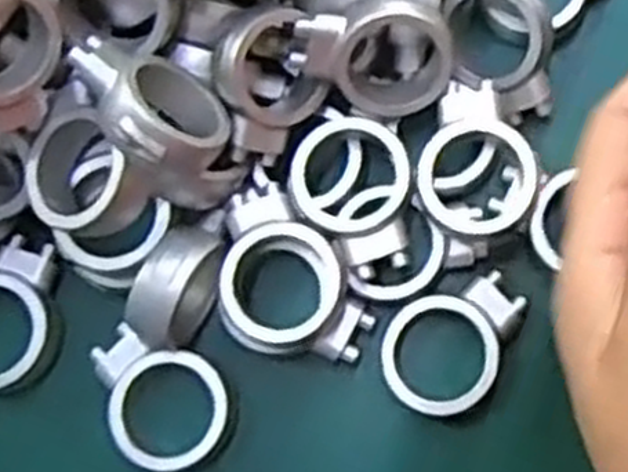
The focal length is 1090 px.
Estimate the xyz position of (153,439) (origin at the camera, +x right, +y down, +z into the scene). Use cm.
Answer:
(-3.4, 4.3, 24.3)

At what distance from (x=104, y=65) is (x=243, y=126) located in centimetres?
3.2

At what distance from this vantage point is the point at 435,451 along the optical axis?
0.243 meters

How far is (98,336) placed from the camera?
10.03 inches

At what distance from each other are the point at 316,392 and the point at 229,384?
19mm

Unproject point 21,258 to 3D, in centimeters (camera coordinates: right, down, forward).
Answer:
(-6.5, 0.5, 25.3)

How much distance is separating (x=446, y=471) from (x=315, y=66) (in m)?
0.093

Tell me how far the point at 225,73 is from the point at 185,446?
0.080 metres

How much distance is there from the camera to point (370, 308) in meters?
0.244

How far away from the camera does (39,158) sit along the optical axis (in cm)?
23.1

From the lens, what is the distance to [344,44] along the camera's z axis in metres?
0.229

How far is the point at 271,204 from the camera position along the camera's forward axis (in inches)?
9.36

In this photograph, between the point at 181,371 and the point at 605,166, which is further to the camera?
the point at 181,371

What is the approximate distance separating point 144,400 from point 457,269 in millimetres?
74

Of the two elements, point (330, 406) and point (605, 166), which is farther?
point (330, 406)

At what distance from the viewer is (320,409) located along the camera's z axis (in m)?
0.245

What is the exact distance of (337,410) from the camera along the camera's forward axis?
0.245m

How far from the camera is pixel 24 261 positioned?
0.828 feet

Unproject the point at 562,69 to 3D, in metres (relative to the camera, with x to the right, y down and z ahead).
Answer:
(0.059, -0.039, 0.253)
